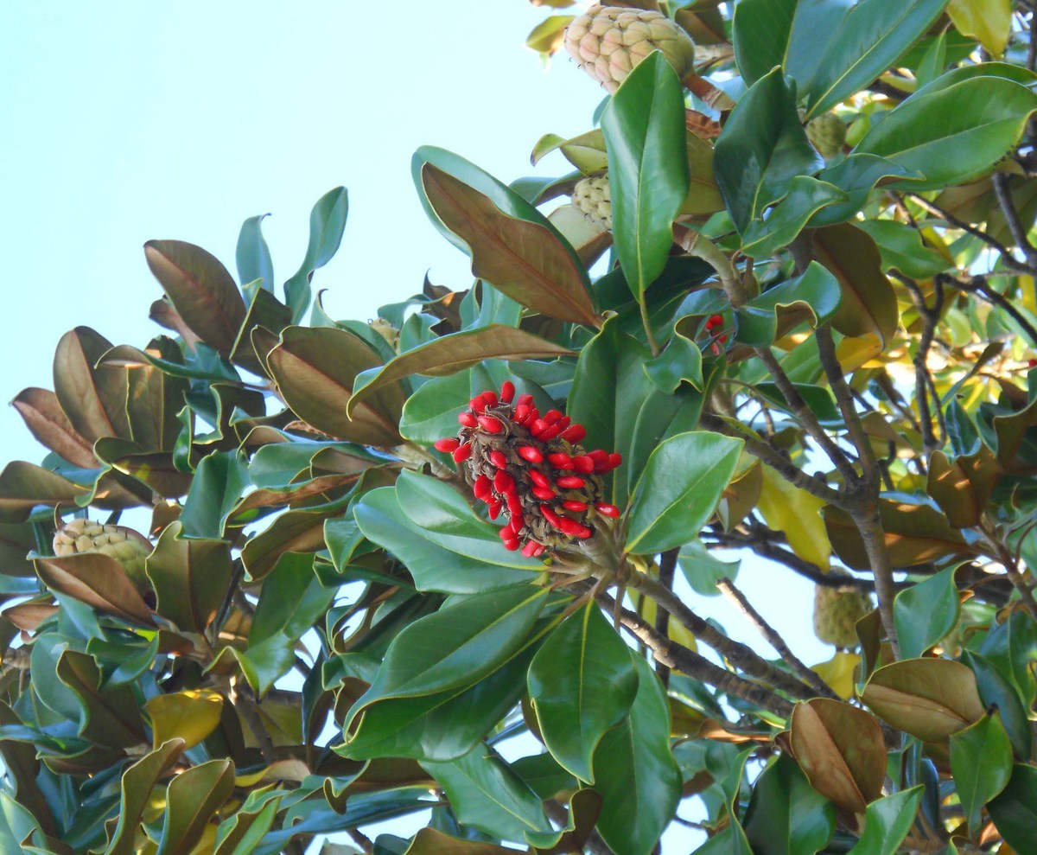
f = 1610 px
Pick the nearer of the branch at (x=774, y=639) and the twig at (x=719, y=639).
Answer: twig
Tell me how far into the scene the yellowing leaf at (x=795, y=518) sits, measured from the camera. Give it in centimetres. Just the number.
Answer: 133.6
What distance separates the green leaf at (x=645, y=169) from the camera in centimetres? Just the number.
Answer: 89.1
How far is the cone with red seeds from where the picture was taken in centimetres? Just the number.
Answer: 85.0
